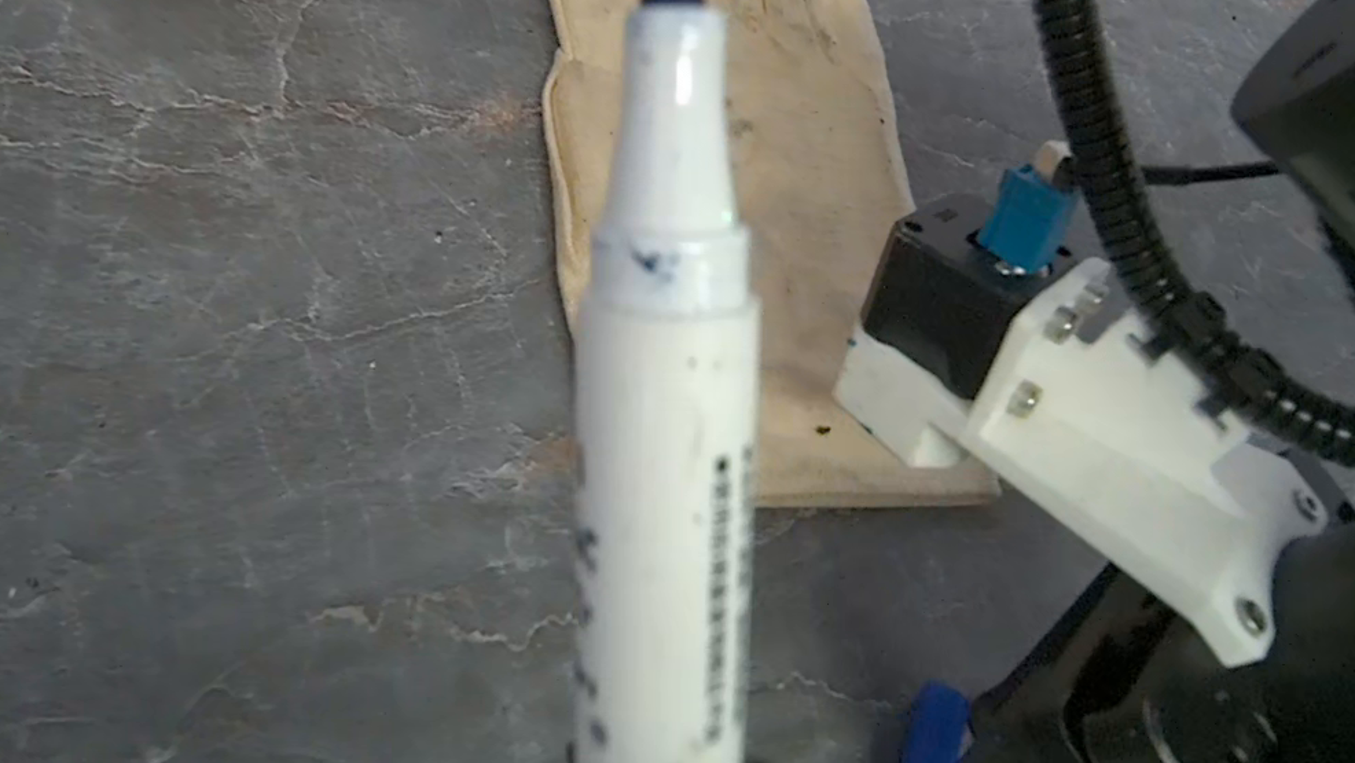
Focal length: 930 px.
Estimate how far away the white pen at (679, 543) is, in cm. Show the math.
True span ≈ 1.2 cm
Edges: (578, 543), (752, 544)
Span in the image = sqrt((752 - 578)^2 + (544 - 543)^2) = 174 px
Distance from the camera = focal length * true span / span in the image = 930 * 1.2 / 174 = 6.4 cm
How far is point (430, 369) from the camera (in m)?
0.239
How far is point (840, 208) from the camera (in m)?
0.312
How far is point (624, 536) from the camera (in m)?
0.063
